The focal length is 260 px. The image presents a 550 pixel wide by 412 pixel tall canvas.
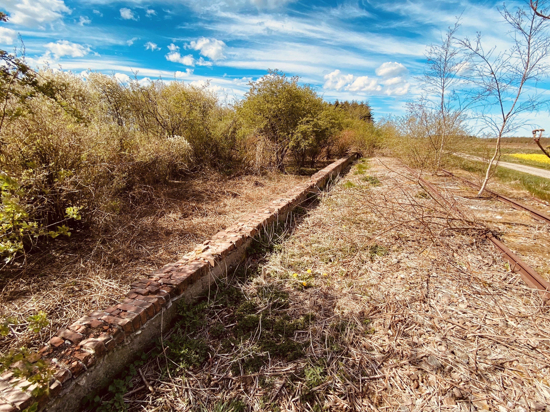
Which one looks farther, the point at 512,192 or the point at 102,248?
the point at 512,192

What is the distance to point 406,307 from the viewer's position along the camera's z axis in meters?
2.83

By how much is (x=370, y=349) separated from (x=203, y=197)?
5159 millimetres

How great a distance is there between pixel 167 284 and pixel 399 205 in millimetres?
4344

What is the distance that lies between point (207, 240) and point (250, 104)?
746cm

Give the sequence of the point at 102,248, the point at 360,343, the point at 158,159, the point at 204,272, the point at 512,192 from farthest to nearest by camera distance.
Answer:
the point at 512,192
the point at 158,159
the point at 102,248
the point at 204,272
the point at 360,343

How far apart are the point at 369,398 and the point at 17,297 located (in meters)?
3.52

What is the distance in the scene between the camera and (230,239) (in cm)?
375

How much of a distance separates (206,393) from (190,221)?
3.44 m

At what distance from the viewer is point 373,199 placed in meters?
5.18

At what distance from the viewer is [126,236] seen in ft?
13.7

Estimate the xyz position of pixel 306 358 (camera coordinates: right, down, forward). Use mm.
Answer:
(290, 1370, 2329)

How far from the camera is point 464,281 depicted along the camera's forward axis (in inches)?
129

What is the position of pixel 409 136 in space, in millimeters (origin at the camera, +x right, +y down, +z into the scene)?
(6377, -3271, 12033)

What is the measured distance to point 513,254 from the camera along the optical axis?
3.67 m

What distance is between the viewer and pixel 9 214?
2164 mm

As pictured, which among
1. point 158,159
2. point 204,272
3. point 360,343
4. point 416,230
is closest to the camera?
point 360,343

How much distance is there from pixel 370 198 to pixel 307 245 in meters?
2.24

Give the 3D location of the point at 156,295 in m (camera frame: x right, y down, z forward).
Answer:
(-1.12, 0.86, 2.52)

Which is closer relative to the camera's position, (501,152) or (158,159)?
(158,159)

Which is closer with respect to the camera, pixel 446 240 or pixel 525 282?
pixel 525 282

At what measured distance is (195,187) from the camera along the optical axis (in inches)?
280

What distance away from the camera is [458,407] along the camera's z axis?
74.7 inches
